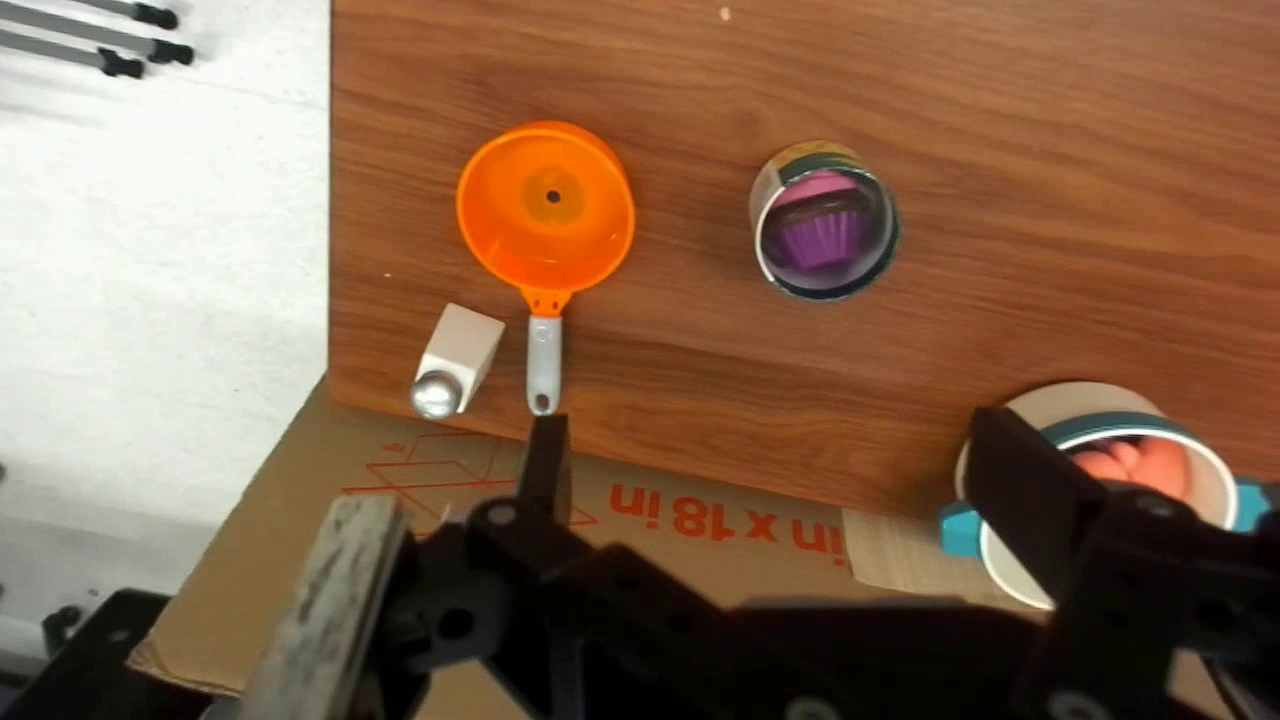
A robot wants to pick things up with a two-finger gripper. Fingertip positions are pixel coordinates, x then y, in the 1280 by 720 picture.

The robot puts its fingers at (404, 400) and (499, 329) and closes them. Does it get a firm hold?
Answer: Yes

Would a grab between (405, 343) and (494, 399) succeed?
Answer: Yes

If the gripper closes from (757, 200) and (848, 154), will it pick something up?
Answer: No

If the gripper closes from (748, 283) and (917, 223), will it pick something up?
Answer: Yes

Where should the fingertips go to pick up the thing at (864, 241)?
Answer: [[738, 253], [900, 170]]

